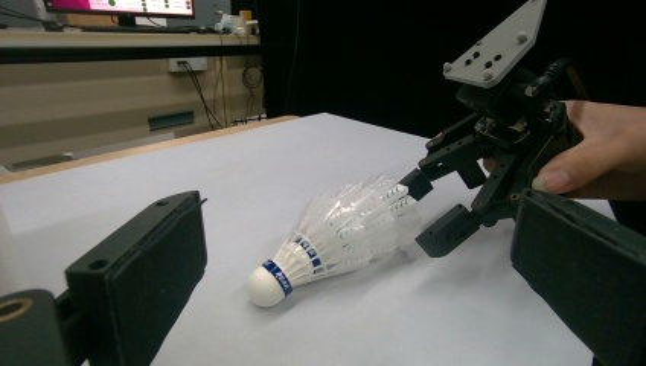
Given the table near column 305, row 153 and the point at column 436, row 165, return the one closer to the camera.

Between the point at column 436, row 165 and the table near column 305, row 153, the nearer to the camera turns out to be the point at column 436, row 165.

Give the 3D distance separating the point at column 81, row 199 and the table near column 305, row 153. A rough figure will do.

The actual distance between the point at column 81, row 199 and the table near column 305, row 153 is close to 270 mm.

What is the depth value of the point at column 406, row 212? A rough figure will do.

The estimated depth of the point at column 406, row 212 from the camera is 248 mm.

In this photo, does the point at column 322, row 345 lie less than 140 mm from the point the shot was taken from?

No

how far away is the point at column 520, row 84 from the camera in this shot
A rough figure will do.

Relative to the camera, the point at column 520, row 84 sits at a depth of 213 mm.

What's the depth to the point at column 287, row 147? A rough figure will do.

Seen from the camera, the point at column 287, row 147 lies at a depth of 498 mm.

